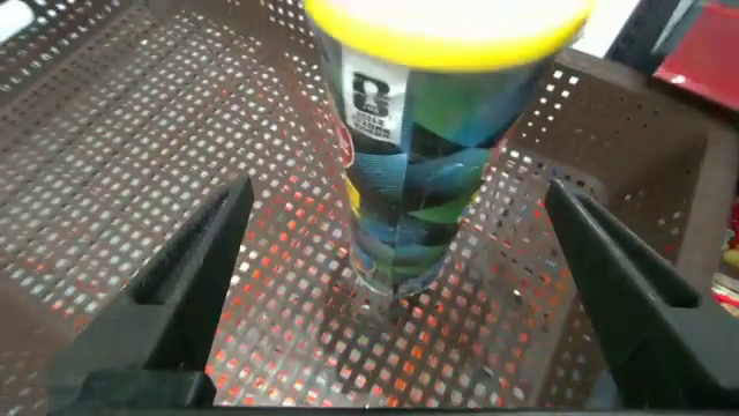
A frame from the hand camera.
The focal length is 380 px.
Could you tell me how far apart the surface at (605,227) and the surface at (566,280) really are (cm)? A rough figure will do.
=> 18 cm
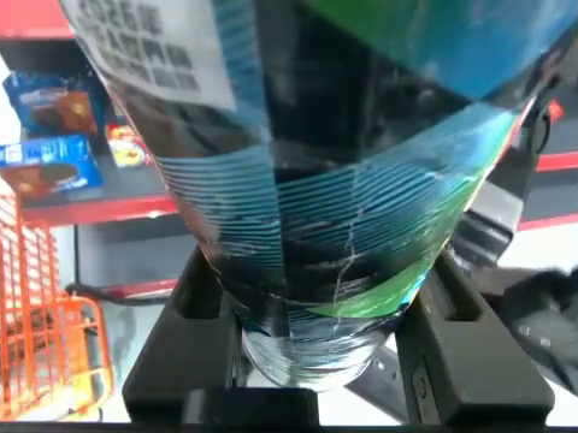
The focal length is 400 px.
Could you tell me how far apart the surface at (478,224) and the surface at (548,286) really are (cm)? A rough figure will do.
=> 17 cm
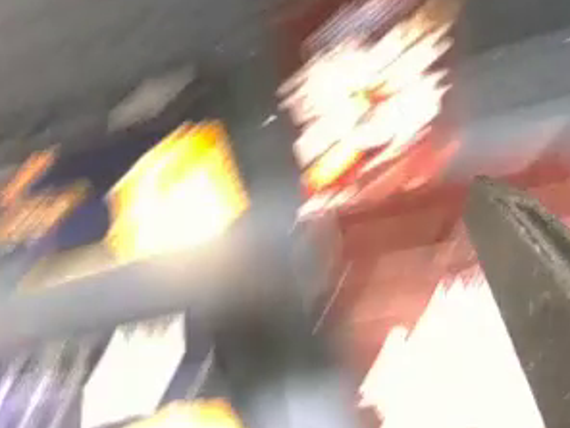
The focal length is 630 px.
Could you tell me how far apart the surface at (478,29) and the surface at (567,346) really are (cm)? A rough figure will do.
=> 34 cm
